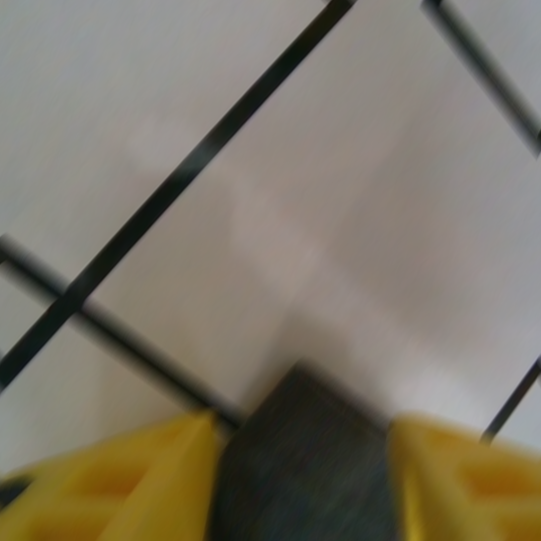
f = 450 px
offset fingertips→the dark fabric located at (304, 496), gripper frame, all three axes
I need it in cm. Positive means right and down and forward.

[0.0, 1.4, -0.4]

